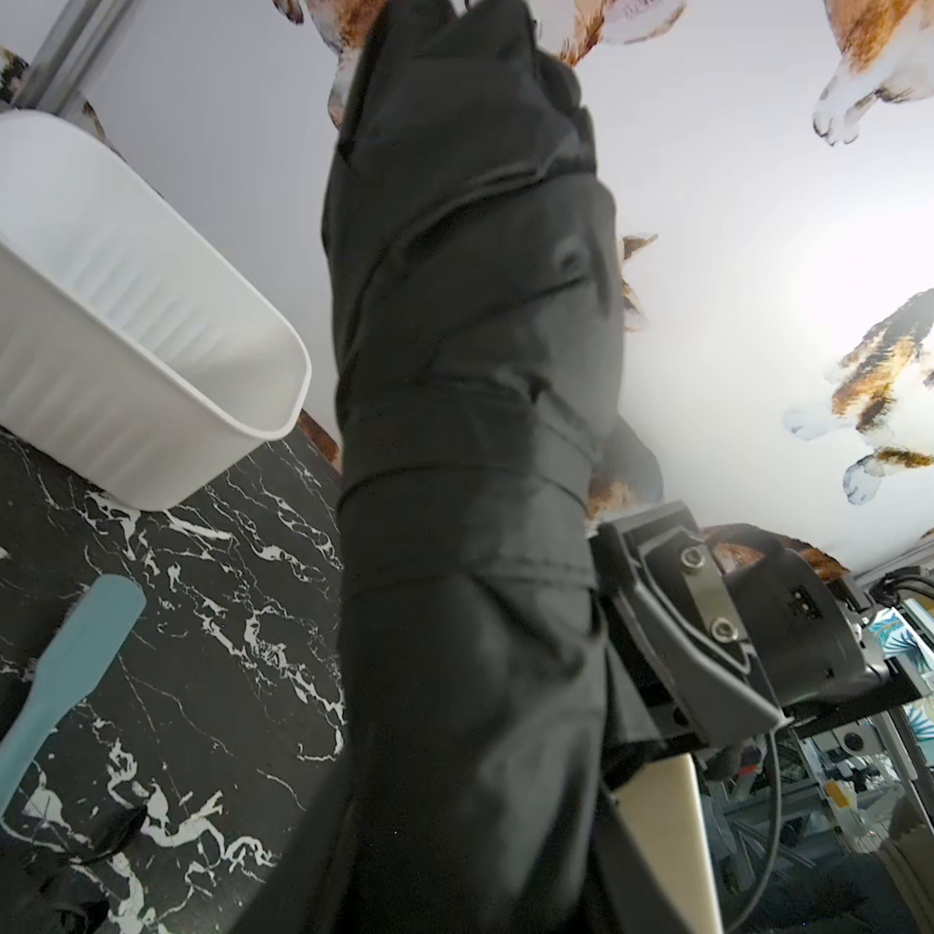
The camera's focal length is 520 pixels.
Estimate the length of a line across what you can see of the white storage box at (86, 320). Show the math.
Actual size ≈ 19.3 cm
Edges: (14, 433), (163, 201)
Size in pixels = √((163 − 14)² + (433 − 201)²) = 276 px
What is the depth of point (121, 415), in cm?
34.3
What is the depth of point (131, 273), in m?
0.429
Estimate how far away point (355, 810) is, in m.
0.064
